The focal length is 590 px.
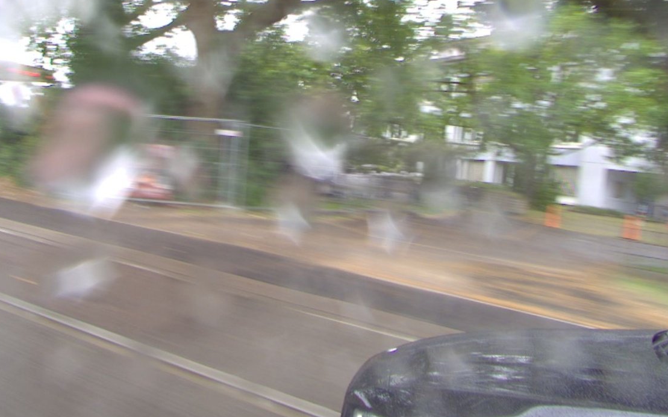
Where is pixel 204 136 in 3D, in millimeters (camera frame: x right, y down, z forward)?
(-3122, -1664, 13952)

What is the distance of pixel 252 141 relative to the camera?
49.2ft

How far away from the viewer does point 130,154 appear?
1230 cm

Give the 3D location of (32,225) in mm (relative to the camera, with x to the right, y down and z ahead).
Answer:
(-4839, 280, 9032)

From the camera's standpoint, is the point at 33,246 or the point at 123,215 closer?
the point at 33,246

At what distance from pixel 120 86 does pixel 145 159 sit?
2.35 metres

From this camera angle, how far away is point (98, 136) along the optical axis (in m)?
14.6

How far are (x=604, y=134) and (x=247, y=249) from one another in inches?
1136

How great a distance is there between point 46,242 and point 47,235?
54cm

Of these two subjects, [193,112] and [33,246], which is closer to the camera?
[33,246]

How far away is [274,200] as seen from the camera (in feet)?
49.8

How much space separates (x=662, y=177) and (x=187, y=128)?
957 cm

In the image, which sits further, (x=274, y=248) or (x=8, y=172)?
(x=8, y=172)

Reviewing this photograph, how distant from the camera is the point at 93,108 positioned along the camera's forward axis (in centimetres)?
1332

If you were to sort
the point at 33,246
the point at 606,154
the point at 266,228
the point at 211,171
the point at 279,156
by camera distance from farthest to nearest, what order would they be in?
the point at 606,154 > the point at 279,156 > the point at 211,171 > the point at 266,228 > the point at 33,246

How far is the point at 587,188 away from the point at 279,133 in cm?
3107

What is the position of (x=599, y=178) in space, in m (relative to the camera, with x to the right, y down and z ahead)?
(16.55, -1.91, 40.44)

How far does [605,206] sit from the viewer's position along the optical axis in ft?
137

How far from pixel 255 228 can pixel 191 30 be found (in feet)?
20.3

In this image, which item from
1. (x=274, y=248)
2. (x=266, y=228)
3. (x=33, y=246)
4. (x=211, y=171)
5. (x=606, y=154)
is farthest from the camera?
(x=606, y=154)

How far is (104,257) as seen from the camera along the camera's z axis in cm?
750

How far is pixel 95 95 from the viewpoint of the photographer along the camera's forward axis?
43.8ft

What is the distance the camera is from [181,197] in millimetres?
13197
